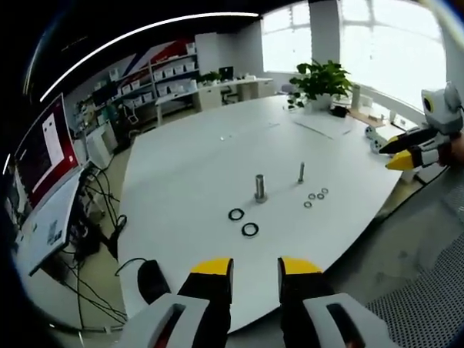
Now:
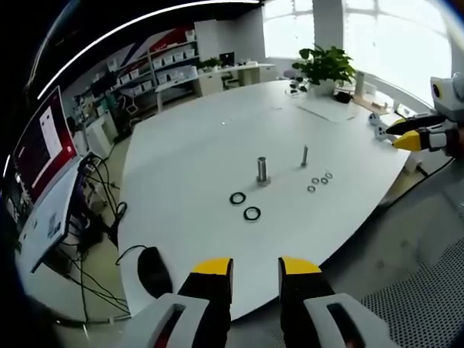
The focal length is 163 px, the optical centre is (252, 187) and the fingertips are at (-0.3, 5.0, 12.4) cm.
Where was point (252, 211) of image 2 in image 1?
[250, 227]
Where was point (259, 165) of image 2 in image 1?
[257, 182]
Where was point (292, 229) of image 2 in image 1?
[290, 244]
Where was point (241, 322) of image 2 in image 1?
[242, 333]
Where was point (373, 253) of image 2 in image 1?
[370, 265]
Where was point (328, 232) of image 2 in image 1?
[324, 246]
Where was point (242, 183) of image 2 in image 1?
[240, 200]
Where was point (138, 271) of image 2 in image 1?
[138, 283]
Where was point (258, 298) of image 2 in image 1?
[258, 309]
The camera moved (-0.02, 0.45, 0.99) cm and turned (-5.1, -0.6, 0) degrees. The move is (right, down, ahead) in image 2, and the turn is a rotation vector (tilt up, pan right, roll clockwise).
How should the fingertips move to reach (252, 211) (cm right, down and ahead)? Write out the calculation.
In image 1: (250, 227)
Lens distortion: small
With the camera's turn undone = (250, 227) rotated by (5.1, 0.6, 0) degrees = (252, 212)
Parallax in y = 212 - 211 = 1 px, too small to triangulate
Depth ~ 32.8 cm
Right of the camera = (x - centre x) * depth / focal length = (252 - 252) * 32.8 / 163 = 0.0 cm
Down from the camera = (y - centre y) * depth / focal length = (211 - 187) * 32.8 / 163 = 4.8 cm
Offset = (right, down, depth) - fingertips = (0.0, 4.8, 32.8) - (-0.3, 5.0, 12.4) = (0.3, -0.2, 20.4) cm
If I closed now, would that point be between the fingertips? no
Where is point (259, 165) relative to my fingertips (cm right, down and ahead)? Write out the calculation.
In image 1: (257, 182)
Lens distortion: small
With the camera's turn undone = (257, 182) rotated by (5.1, 0.6, 0) degrees = (259, 167)
Parallax in y = 167 - 165 = 2 px, too small to triangulate
Depth ~ 34.0 cm
Right of the camera = (x - centre x) * depth / focal length = (259 - 252) * 34.0 / 163 = 1.5 cm
Down from the camera = (y - centre y) * depth / focal length = (165 - 187) * 34.0 / 163 = -4.6 cm
Offset = (right, down, depth) - fingertips = (1.5, -4.6, 34.0) - (-0.3, 5.0, 12.4) = (1.8, -9.6, 21.6) cm
If I closed now, would that point be between the fingertips? no
